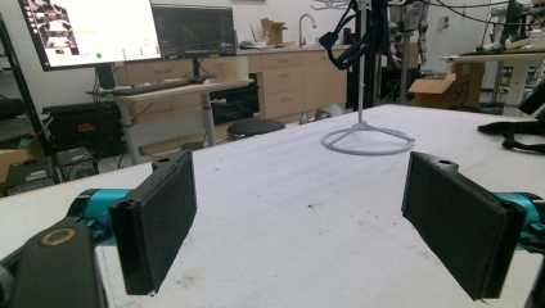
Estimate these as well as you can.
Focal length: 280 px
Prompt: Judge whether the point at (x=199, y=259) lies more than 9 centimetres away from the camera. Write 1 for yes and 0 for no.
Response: 1

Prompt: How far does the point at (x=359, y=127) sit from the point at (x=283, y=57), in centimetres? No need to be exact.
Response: 267 centimetres

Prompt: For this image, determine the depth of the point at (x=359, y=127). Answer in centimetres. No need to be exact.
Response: 48 centimetres

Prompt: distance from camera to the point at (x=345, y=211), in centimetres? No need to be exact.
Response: 25 centimetres

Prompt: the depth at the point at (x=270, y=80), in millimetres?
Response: 2965 millimetres

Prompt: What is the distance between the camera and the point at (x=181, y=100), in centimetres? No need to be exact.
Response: 259 centimetres

